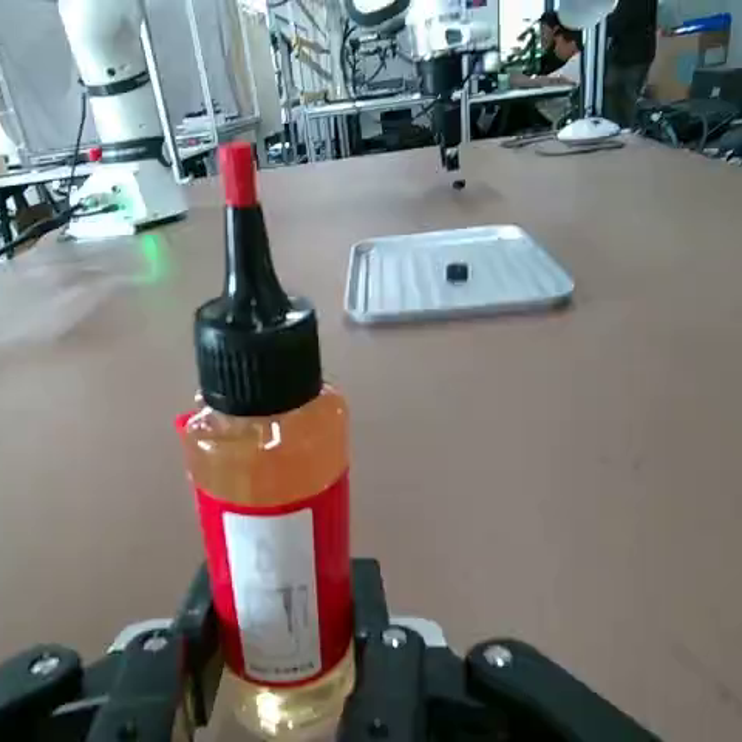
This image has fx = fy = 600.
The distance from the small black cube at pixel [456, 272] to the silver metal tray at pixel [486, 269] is 0.037 meters.
